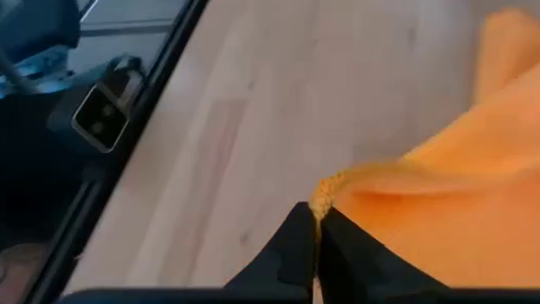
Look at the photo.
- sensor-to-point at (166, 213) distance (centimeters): 25.4
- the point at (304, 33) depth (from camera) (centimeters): 33.5
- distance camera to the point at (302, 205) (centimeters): 10.2
